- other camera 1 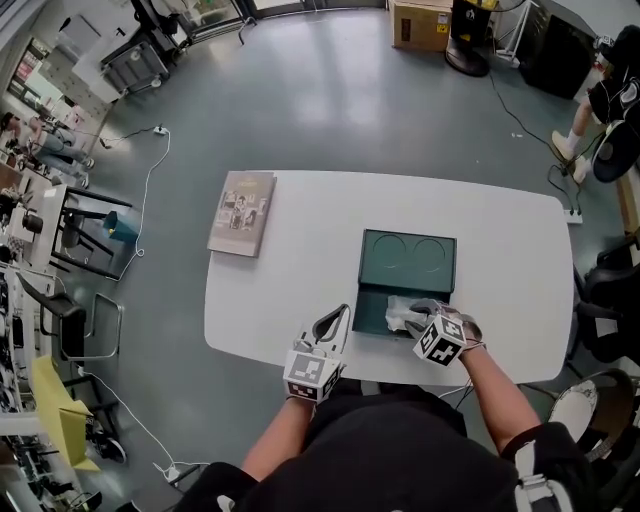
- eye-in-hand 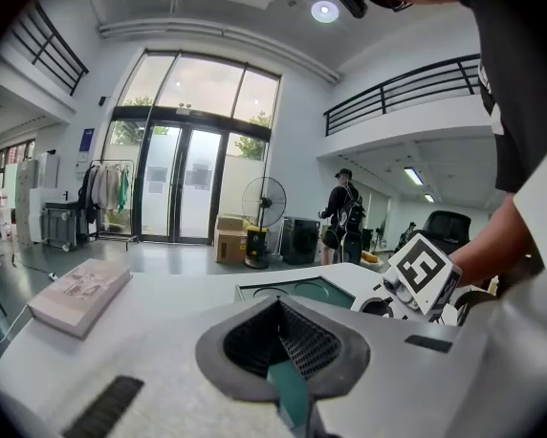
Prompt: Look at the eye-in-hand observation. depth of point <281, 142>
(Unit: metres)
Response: 3.06

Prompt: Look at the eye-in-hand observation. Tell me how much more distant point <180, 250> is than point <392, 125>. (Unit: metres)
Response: 0.75

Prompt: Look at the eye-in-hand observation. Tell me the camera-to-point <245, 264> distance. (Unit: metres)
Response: 2.43

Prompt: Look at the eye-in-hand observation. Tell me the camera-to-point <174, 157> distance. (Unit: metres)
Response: 2.46

